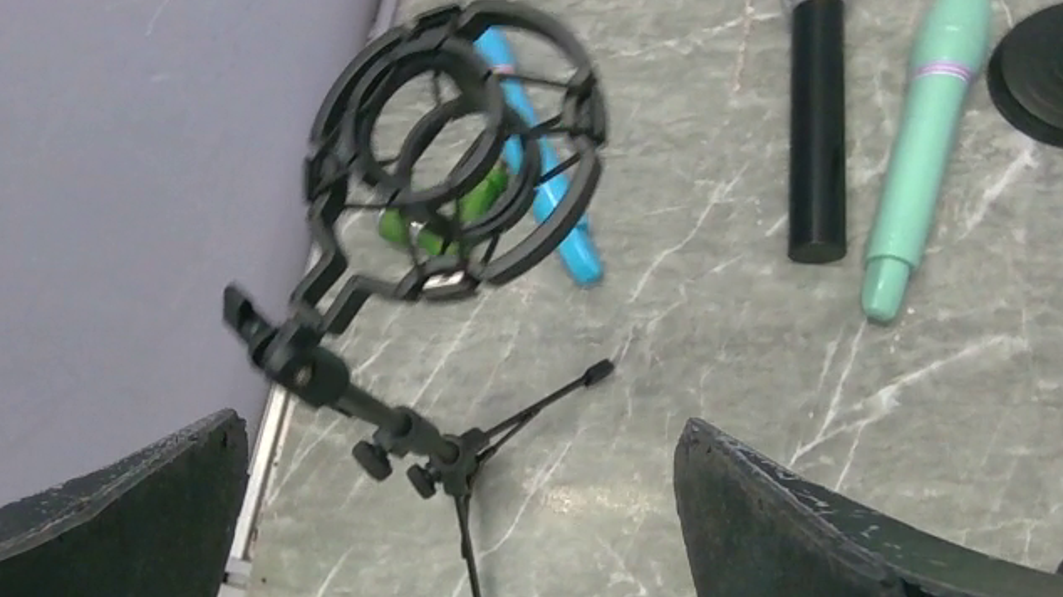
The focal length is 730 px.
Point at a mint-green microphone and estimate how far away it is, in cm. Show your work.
Location: (949, 49)
Edges: (894, 145), (948, 163)
Span in the image = sqrt((948 - 894)^2 + (163 - 145)^2) = 57 px
Real span: about 3.4 cm
Distance = focal length * real span / span in the image = 730 * 3.4 / 57 = 43.5 cm
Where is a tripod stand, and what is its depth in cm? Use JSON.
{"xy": [302, 368], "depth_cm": 22.6}
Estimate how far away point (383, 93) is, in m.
0.225
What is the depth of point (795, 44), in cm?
49.7
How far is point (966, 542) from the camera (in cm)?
41.7
